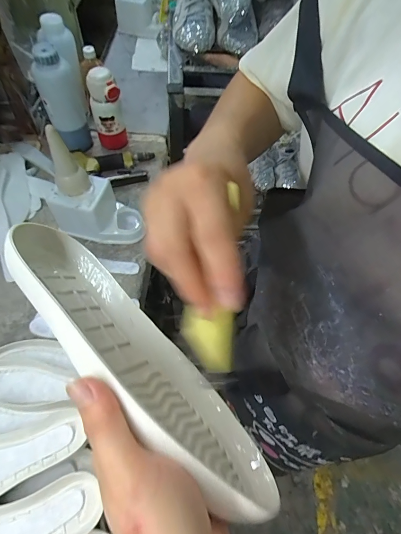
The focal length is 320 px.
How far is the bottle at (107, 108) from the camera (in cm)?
83.8
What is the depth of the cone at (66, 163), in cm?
63.7
